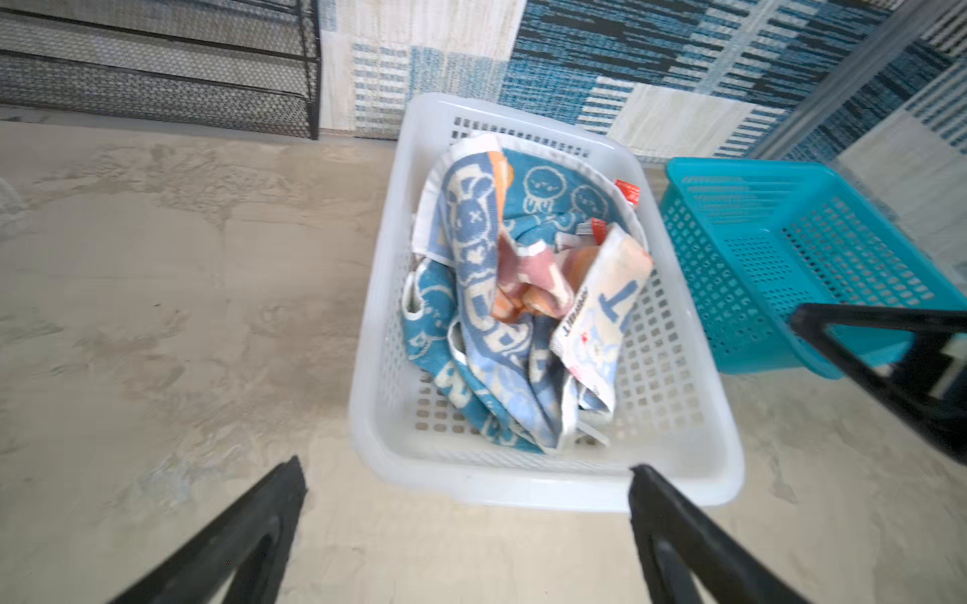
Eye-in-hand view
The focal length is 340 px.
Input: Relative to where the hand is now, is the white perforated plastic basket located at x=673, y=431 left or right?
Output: right
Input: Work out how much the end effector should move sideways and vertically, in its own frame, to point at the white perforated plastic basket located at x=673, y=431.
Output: right by 169 millimetres; down by 126 millimetres
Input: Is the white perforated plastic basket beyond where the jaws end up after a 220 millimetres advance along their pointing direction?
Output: no
